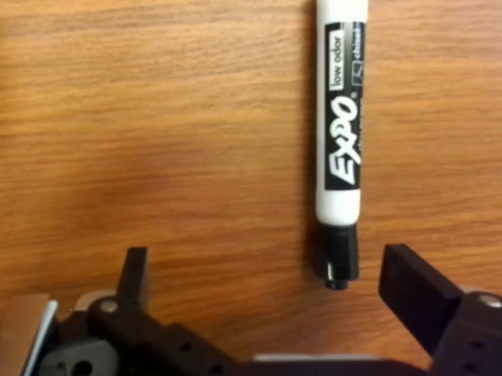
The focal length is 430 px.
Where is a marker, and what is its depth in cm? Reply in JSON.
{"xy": [336, 259], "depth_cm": 18.5}
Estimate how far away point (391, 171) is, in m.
0.193
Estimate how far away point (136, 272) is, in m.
0.137
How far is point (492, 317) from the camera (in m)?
0.103
